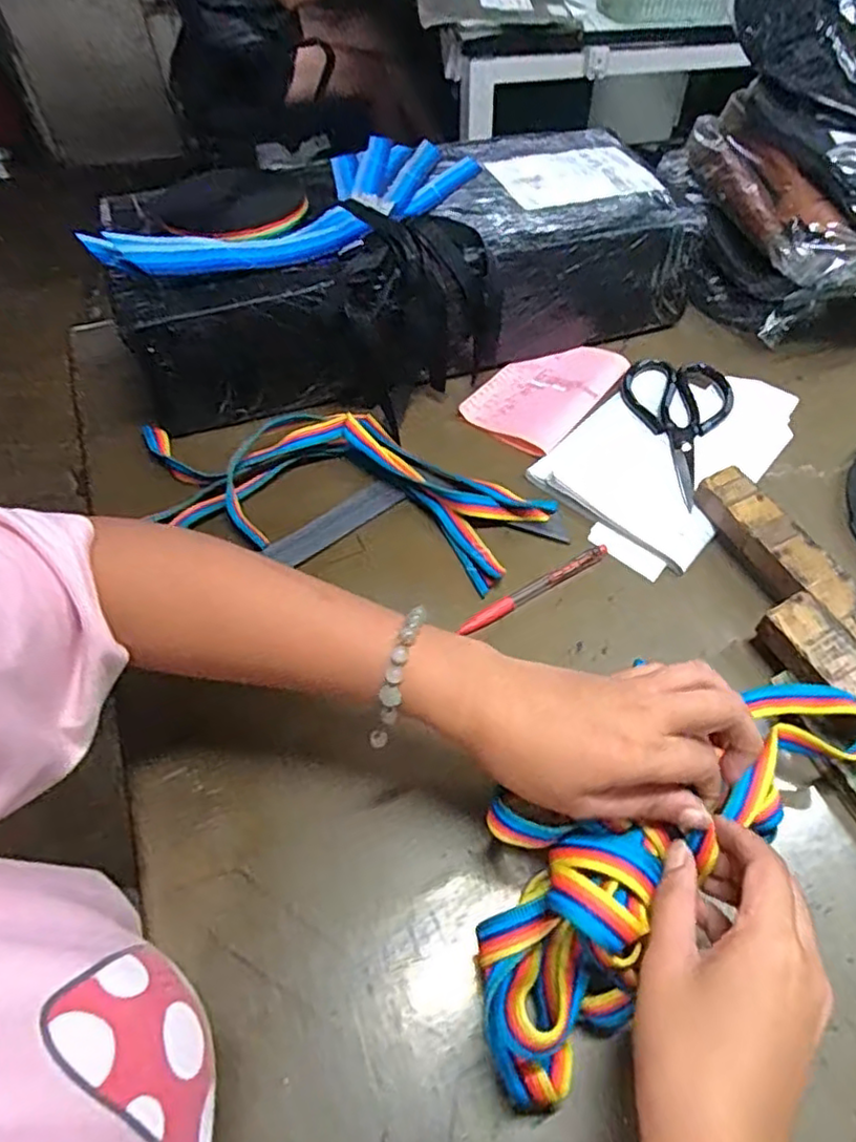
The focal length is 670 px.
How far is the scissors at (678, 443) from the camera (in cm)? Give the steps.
Edge pixels: (621, 381), (694, 504)
Real size across the line of sight ≈ 12.7 cm
Size in the image = √((694 - 621)² + (504 - 381)²) = 143 px
Depth = focal length × real size / size in the image = 670 × 12.7 / 143 = 59.5 cm
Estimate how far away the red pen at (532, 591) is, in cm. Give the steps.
Edge pixels: (459, 633), (606, 548)
Real size across the line of sight ≈ 12.3 cm
Size in the image = √((606 - 459)² + (633 - 548)²) = 170 px
Depth = focal length × real size / size in the image = 670 × 12.3 / 170 = 48.5 cm
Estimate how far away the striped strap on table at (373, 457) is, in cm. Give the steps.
Edge pixels: (141, 439), (551, 519)
Real size across the line of sight ≈ 33.2 cm
Size in the image = √((551 - 141)² + (519 - 439)²) = 418 px
Depth = focal length × real size / size in the image = 670 × 33.2 / 418 = 53.2 cm
